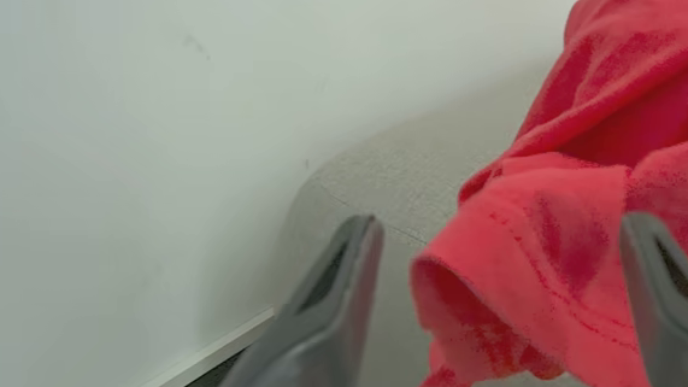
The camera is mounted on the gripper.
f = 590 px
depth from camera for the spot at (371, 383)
I'd say 53.5 cm.
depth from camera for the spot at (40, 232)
I'd say 56.1 cm.
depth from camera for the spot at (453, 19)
I'd say 85.8 cm.
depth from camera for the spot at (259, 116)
I'd say 67.9 cm.
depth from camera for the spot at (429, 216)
I'd say 50.6 cm.
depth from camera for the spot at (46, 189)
I'd say 55.1 cm.
